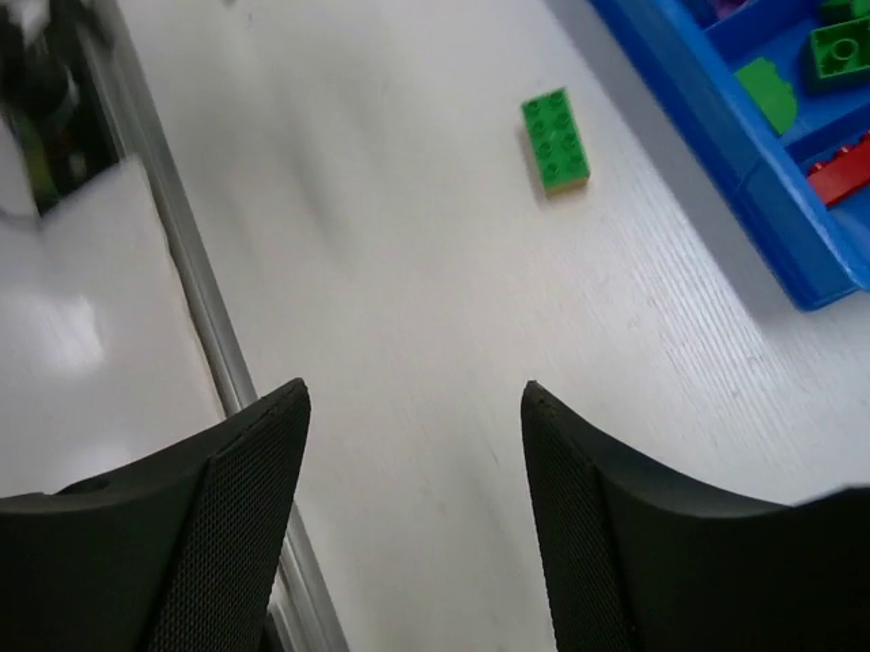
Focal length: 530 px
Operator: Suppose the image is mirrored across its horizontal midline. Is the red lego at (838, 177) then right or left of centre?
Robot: right
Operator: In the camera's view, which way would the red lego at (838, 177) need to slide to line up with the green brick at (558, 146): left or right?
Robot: left
